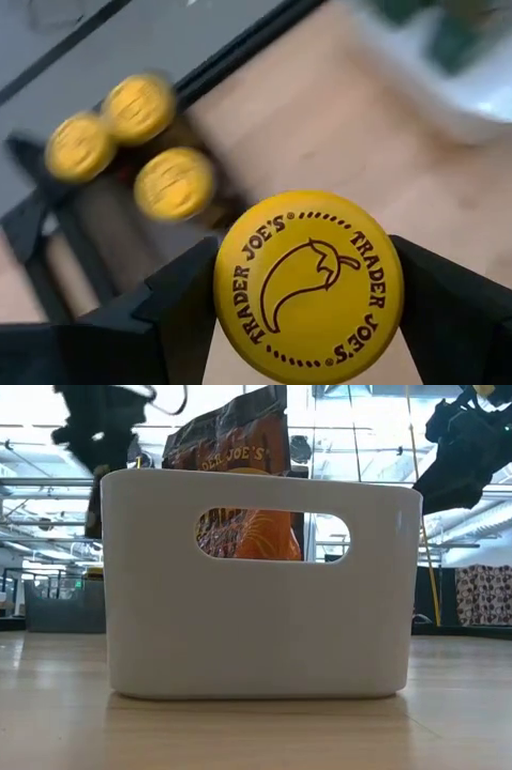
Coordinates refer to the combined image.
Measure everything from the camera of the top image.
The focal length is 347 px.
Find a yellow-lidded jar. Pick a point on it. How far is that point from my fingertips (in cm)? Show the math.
Where the fingertips would meet: pixel (298, 256), depth: about 11.0 cm
Yellow-lidded jar: pixel (309, 288), depth: about 8.3 cm
Ahead = object depth - fingertip depth = 8.3 - 11.0 = -2.7 cm
Right of the fingertips: about 0.0 cm
Down from the fingertips: about 0.3 cm
Total distance = sqrt(ahead^2 + right^2 + down^2) = sqrt((-2.7)^2 + 0.0^2 + 0.3^2) = 2.7 cm
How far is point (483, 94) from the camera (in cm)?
32.6
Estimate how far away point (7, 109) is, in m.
1.460
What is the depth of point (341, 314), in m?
0.081
